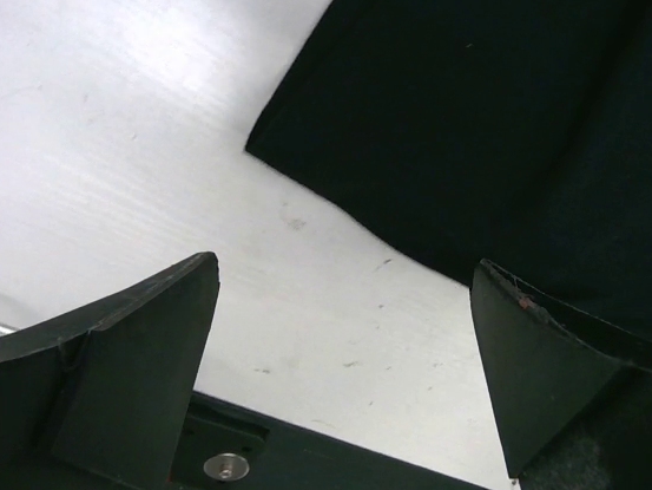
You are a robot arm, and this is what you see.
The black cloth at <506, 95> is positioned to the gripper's right.
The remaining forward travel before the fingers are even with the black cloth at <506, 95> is 9 centimetres.
